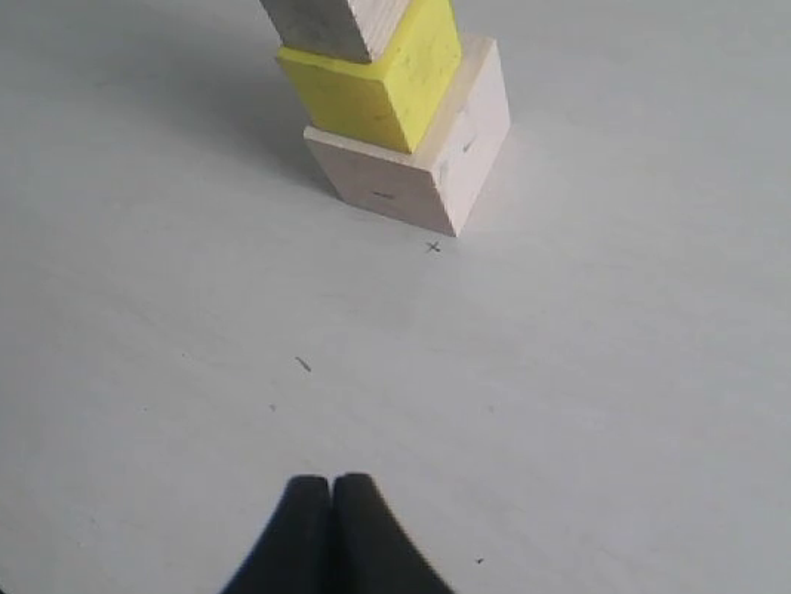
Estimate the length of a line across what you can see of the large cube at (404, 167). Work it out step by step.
Actual size ~ 10.9 cm
Edges: (346, 201), (506, 108)
Apparent size = sqrt((506 - 346)**2 + (201 - 108)**2) = 185 px
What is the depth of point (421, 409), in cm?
41.4
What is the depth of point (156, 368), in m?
0.488
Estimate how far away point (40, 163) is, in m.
0.590
